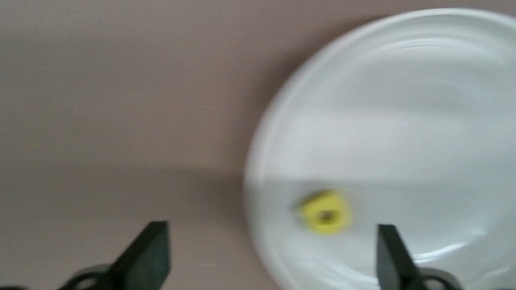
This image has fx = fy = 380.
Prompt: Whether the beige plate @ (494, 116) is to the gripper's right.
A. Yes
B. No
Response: A

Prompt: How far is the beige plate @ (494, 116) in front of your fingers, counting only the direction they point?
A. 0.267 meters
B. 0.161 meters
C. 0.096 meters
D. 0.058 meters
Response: D

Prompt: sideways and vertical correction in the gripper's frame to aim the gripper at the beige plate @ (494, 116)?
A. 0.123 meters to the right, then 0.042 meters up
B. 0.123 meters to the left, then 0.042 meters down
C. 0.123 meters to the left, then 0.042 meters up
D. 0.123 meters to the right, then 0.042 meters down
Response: A

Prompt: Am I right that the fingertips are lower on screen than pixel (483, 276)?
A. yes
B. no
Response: B

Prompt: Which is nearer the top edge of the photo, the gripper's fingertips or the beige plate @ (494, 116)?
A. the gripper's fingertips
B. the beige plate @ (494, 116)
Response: B

